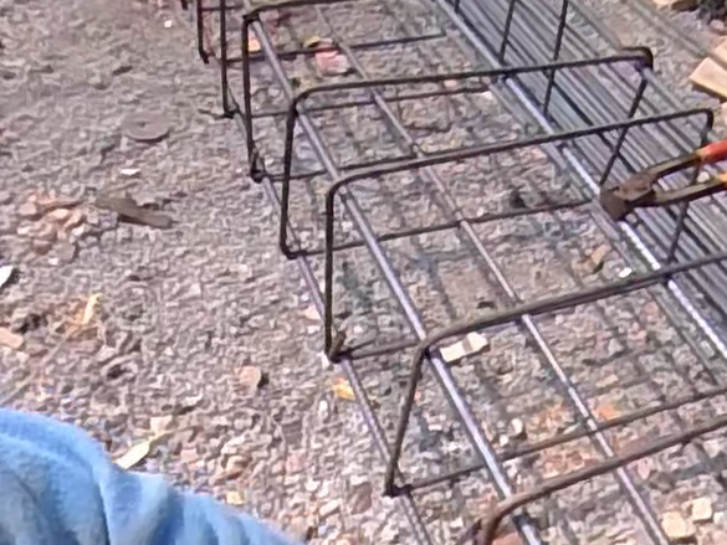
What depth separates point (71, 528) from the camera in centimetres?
25.6

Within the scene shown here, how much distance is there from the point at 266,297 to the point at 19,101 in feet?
1.736

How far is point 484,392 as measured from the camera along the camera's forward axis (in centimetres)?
98.5

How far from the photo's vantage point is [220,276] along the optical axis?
3.566 ft

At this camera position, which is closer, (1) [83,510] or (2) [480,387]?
(1) [83,510]

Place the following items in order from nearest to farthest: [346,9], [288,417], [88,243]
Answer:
[288,417]
[88,243]
[346,9]

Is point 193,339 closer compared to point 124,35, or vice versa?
point 193,339

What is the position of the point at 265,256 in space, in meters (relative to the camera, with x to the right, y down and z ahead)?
(-0.123, -0.021, 1.103)

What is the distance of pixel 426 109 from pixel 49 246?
1.915 ft

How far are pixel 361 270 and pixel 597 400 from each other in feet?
1.082

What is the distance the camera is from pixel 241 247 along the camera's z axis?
3.685 ft

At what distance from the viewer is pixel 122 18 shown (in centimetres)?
144.8

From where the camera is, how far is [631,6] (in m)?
1.701

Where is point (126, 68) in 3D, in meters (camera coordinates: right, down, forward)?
(-0.369, -0.319, 1.354)

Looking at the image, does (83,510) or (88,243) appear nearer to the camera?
(83,510)

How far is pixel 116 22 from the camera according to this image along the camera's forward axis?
1.430 m

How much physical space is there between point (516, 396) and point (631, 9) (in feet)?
3.459

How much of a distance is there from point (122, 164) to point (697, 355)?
799 millimetres

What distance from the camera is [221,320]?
3.389 feet

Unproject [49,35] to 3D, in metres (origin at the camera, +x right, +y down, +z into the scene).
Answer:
(-0.510, -0.387, 1.418)

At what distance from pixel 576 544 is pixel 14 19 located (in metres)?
1.192

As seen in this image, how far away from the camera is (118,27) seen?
1.411 m

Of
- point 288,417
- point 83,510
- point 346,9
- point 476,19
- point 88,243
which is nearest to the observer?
point 83,510
